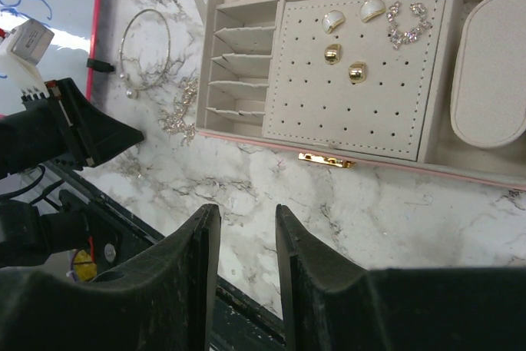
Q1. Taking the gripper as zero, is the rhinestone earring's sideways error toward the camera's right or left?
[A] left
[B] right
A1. B

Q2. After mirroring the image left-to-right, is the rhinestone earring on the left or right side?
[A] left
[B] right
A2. A

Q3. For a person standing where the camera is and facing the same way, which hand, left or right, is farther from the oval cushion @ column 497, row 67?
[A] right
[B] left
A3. B

